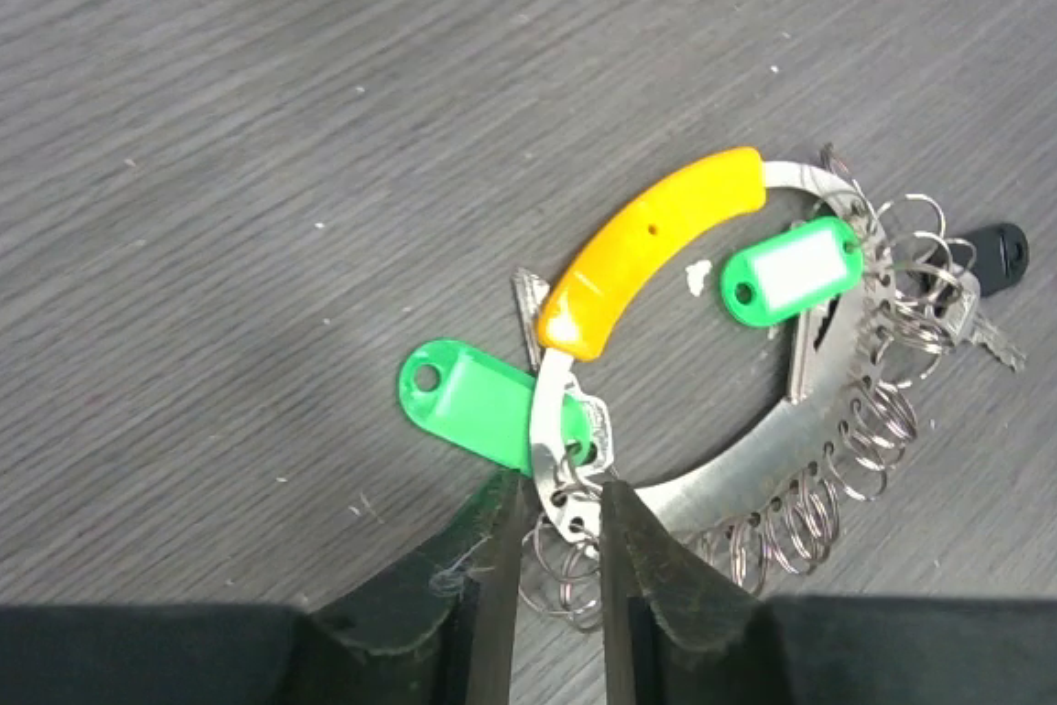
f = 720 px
### How much is the width of the green-tagged key seen at [781, 277]?
A: 1cm
B: 2cm
B

### What distance is the green-tagged key seen at [781, 277] from the camera at?
A: 13cm
B: 8cm
C: 5cm
D: 19cm
D

